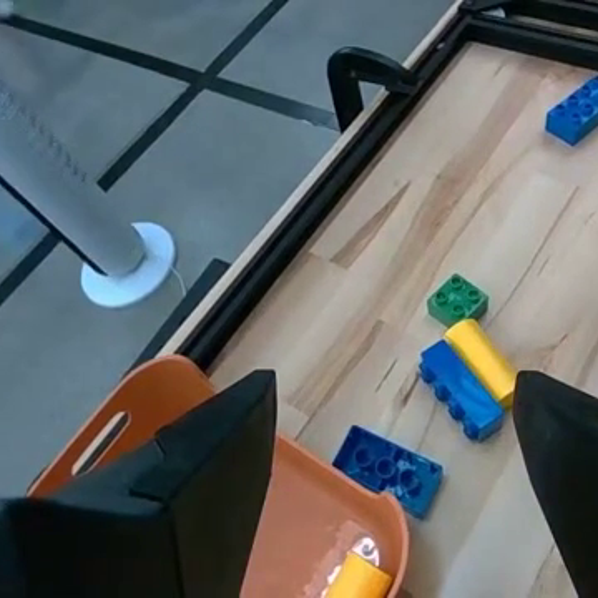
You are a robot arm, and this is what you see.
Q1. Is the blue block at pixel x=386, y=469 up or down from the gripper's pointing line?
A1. down

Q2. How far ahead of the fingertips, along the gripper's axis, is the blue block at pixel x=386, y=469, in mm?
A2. 189 millimeters

